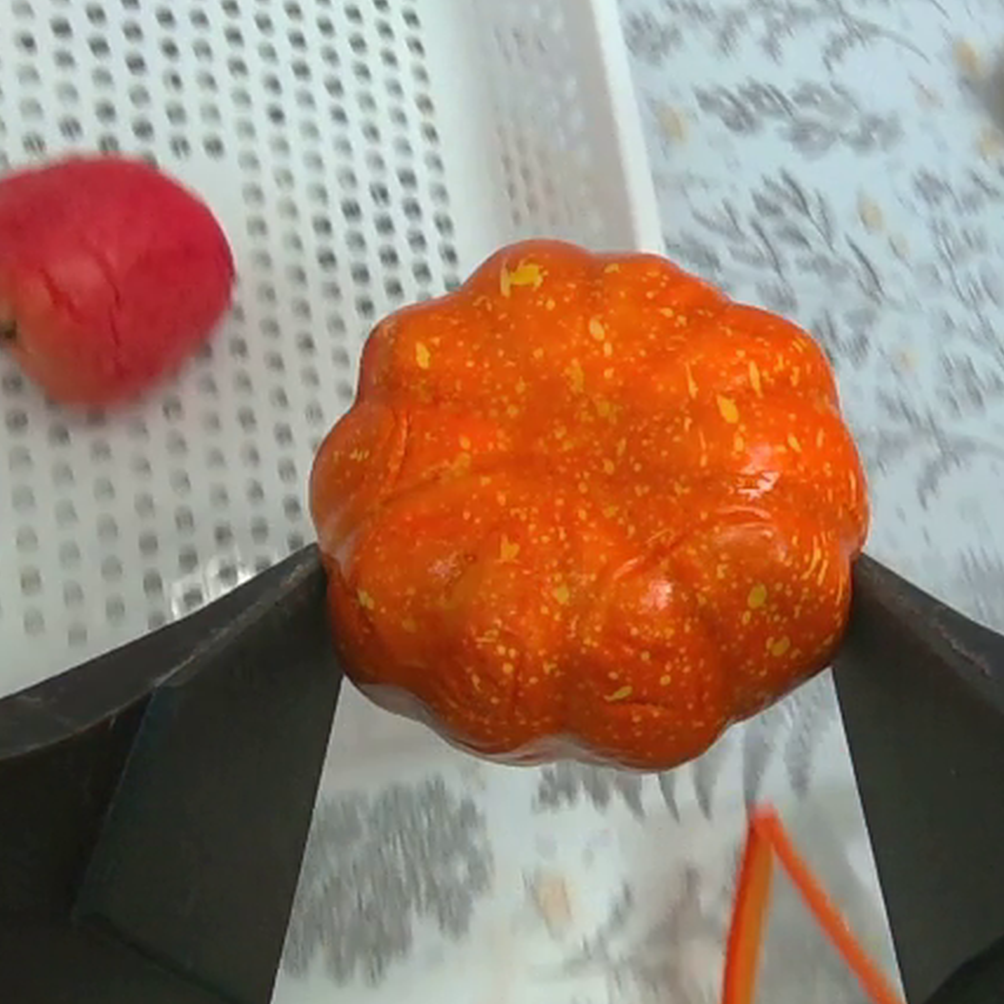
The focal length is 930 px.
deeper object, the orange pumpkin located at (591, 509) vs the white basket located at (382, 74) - the white basket
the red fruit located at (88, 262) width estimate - 6 cm
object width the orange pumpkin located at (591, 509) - 8 cm
